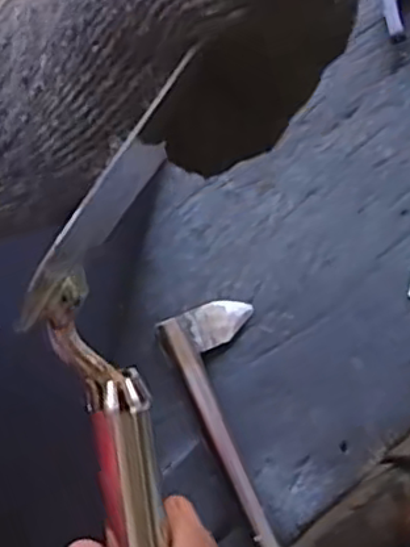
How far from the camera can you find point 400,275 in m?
0.496

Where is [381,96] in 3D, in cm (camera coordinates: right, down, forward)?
(11.8, -11.8, 51.8)

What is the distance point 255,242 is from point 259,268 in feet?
0.056

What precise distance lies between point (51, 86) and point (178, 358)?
0.309 m

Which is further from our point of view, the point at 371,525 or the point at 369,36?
the point at 371,525

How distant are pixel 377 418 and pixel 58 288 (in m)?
0.300

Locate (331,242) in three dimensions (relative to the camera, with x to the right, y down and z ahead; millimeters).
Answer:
(81, -20, 501)

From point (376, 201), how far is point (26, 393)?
0.250 metres

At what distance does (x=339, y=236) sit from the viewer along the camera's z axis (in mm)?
502

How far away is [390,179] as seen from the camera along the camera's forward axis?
0.510 metres

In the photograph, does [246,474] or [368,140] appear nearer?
[246,474]

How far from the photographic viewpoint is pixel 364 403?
1.574 ft

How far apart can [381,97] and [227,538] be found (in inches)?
11.54

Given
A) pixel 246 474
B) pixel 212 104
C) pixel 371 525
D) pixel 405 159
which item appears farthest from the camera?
pixel 371 525

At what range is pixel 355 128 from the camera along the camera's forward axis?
51.4cm

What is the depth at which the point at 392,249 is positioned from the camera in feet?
1.638

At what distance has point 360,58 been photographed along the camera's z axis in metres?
0.519

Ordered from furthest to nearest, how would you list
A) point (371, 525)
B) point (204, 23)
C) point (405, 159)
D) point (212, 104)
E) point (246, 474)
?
point (371, 525)
point (405, 159)
point (246, 474)
point (212, 104)
point (204, 23)

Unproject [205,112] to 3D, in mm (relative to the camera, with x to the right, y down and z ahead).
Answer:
(0, -45, 215)

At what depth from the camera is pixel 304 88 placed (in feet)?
0.769

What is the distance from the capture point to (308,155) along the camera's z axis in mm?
510

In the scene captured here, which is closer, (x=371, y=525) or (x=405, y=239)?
(x=405, y=239)

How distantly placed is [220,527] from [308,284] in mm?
153
